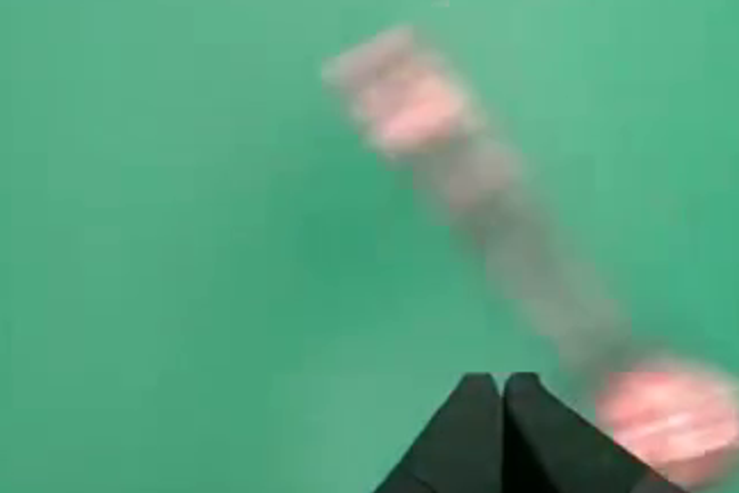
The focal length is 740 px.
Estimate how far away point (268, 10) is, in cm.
17.2
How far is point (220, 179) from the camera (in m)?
0.178
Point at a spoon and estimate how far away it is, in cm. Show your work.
Location: (516, 272)
Opposite edges: (348, 49), (730, 470)
Size in pixels = √((730 - 348)² + (470 - 49)²) = 568 px
True size ≈ 15.6 cm
Depth = focal length · true size / size in pixels = 740 · 15.6 / 568 = 20.3 cm
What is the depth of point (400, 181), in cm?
18.4
